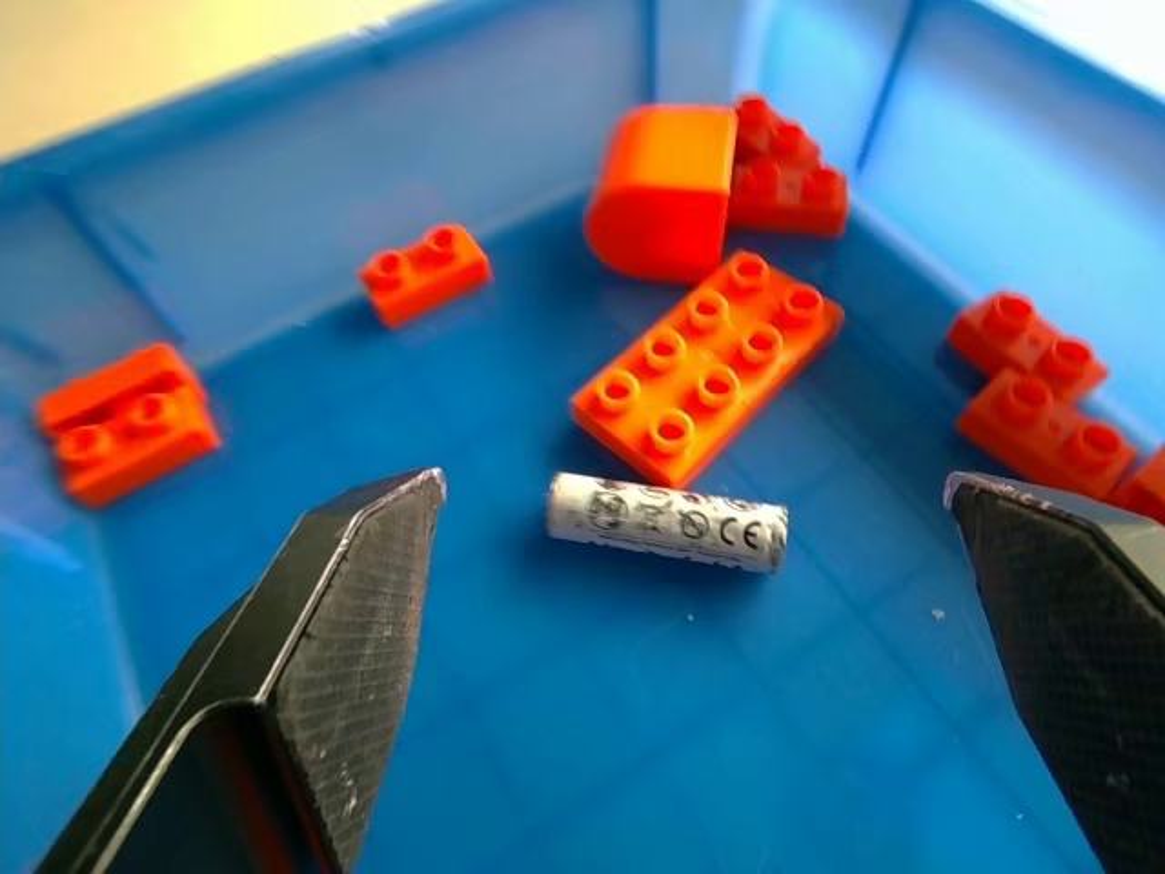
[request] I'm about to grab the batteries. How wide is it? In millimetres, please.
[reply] 14 millimeters or so.
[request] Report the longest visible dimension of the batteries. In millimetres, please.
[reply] That's around 50 millimeters.
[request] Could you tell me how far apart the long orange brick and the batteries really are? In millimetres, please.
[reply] Looks like 45 millimeters.
